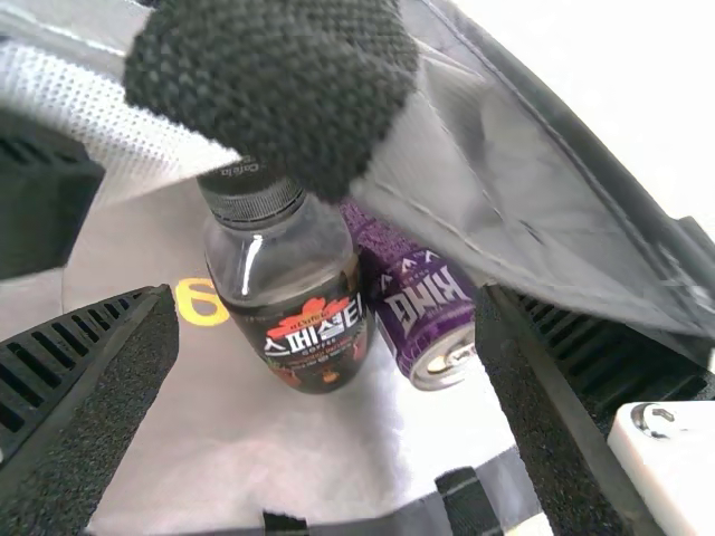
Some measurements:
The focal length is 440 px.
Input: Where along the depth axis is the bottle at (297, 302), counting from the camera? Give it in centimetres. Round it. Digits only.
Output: 20
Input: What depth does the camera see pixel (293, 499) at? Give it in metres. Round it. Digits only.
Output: 0.25
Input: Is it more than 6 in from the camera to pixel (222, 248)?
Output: Yes
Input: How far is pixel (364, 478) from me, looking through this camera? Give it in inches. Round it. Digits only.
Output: 10
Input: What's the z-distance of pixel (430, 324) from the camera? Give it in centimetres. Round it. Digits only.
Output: 21
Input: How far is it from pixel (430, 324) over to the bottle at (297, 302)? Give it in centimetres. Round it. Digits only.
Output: 6
